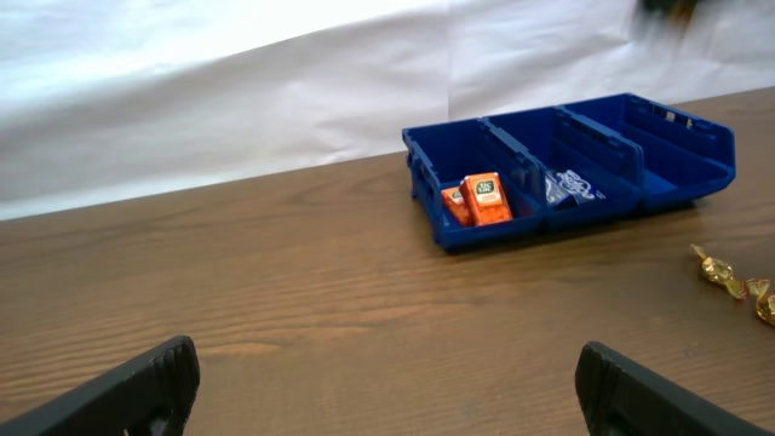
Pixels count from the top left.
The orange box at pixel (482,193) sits 321 mm from the gripper's fingertips.
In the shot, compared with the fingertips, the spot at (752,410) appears lower.
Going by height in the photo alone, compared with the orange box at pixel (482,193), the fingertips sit lower.
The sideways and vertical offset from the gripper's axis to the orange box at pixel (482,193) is 84 mm right and 79 mm down.
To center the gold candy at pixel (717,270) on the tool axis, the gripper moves 266 mm right and 107 mm down.
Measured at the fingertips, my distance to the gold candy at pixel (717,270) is 358 mm.
